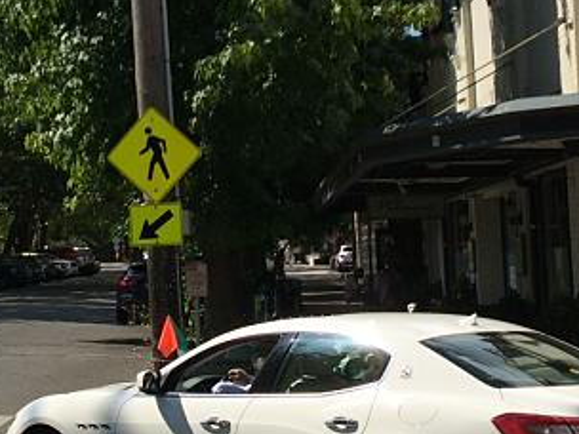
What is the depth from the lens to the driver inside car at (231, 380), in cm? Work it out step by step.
Edges: (212, 386), (251, 386)
Actual size parallel to the image plane ~ 23.5 cm
Size in pixels = 251 - 212 = 39 px
Focal length ~ 1250 px
Distance = focal length * actual size / size in pixels = 1250 * 23.5 / 39 = 753.2 cm
